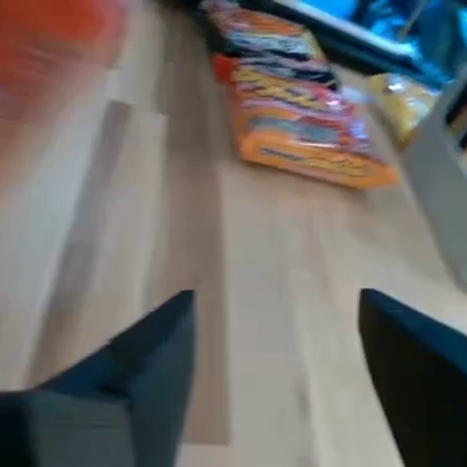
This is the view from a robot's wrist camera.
Question: Specify the displacement of the fingertips to the orange Maruchan noodle packet near (297, 127), resolved along the gripper's left-right, up-down and forward-back axes.
Answer: 0.028 metres to the right, 0.020 metres up, 0.214 metres forward.

